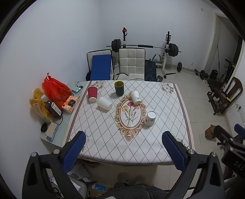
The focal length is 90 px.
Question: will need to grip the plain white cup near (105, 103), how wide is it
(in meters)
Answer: 0.076

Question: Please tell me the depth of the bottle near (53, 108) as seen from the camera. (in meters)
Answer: 0.569

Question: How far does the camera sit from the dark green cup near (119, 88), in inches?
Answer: 28.4

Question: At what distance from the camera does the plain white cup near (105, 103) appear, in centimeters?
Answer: 66.7

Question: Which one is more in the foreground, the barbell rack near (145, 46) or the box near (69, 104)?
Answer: box

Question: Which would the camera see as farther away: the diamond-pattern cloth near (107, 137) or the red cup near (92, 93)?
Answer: red cup

